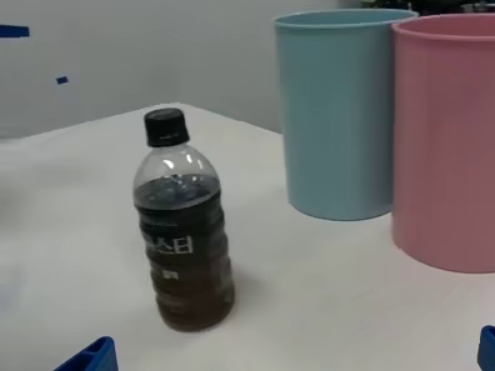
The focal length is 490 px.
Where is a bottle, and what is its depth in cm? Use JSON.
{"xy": [184, 221], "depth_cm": 36.8}
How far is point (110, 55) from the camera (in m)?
1.520
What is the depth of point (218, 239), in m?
0.397
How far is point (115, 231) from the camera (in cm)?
58.5
